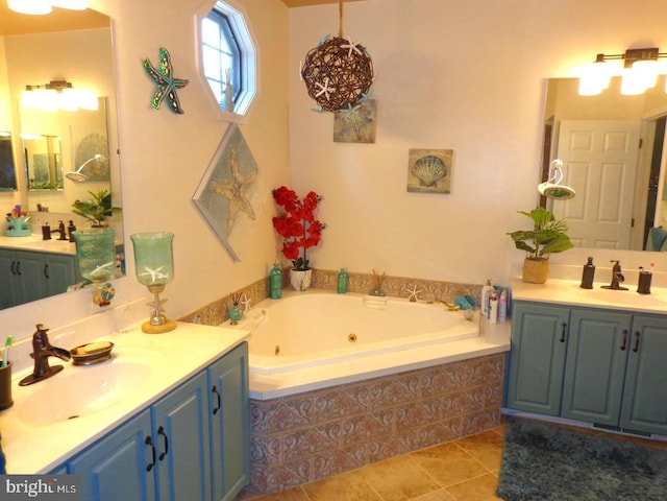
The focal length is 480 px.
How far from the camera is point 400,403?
2686 millimetres

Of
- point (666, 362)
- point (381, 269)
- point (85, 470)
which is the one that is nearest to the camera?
point (85, 470)

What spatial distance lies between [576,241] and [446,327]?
3.48 feet

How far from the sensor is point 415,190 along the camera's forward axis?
11.8ft

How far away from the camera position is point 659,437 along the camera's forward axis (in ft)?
9.52

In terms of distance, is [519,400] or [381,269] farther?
[381,269]

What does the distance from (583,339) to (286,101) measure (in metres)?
2.66

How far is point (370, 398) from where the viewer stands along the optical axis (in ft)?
8.47

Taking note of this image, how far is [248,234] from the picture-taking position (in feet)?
10.8

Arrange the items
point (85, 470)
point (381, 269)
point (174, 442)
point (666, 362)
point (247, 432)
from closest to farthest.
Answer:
point (85, 470)
point (174, 442)
point (247, 432)
point (666, 362)
point (381, 269)

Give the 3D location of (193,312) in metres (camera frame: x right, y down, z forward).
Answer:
(-0.79, 0.35, 2.71)

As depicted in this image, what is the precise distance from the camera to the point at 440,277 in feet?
12.0

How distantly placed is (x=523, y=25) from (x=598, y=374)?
7.48ft

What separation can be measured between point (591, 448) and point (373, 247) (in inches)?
76.2

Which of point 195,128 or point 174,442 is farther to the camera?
point 195,128

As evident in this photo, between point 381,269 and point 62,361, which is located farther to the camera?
point 381,269

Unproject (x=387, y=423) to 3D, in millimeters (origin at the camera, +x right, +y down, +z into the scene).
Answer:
(297, 955, 2666)

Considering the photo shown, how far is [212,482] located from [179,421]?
1.43 ft

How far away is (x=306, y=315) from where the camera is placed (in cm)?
371

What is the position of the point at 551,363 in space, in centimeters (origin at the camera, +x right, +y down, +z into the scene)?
(133, 69, 293)

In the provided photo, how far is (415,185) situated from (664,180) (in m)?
1.58

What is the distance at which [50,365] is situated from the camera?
5.72 feet

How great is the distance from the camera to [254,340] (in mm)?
3166
